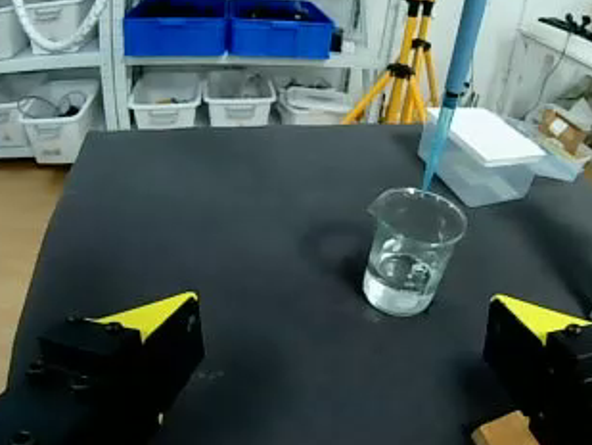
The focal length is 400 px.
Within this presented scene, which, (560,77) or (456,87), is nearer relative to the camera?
(456,87)

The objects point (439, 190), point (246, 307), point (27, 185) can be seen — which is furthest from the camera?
point (27, 185)

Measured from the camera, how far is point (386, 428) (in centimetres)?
23.0

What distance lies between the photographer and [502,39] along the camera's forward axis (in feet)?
7.409

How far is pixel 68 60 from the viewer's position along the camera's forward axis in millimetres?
1392

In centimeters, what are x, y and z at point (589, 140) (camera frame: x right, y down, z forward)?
(215.7, -53.4, 237.3)

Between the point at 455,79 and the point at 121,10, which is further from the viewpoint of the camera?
the point at 121,10

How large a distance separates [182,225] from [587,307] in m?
0.387

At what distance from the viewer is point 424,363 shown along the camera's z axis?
0.269 metres

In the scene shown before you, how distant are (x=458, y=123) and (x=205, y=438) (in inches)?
16.45

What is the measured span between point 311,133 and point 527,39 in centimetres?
216.2

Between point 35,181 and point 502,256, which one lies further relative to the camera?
point 35,181

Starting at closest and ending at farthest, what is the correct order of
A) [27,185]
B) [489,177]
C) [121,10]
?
1. [489,177]
2. [121,10]
3. [27,185]

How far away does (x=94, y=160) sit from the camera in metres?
0.434

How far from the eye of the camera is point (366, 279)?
307 mm

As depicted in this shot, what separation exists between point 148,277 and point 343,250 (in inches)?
6.72

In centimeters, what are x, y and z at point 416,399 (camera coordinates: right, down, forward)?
(7.6, 12.2, 24.6)

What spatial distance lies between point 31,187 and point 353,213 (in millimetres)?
1717

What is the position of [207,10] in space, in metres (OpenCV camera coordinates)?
(-0.450, -0.989, 1.715)

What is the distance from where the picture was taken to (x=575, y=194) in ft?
1.492

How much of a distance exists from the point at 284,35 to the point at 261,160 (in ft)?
3.893

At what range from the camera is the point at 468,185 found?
0.418 meters

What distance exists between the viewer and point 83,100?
1.604 meters
